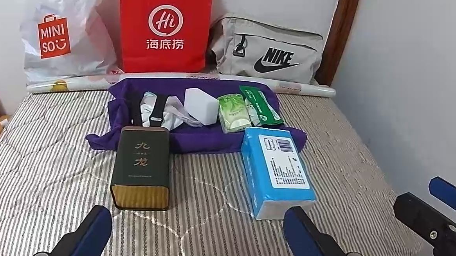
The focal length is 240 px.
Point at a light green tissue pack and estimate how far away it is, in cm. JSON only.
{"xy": [233, 111], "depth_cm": 45.9}
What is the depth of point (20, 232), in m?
0.273
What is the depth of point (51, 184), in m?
0.348
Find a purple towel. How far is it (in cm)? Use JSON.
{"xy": [185, 139], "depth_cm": 41.6}
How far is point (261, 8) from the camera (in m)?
0.654
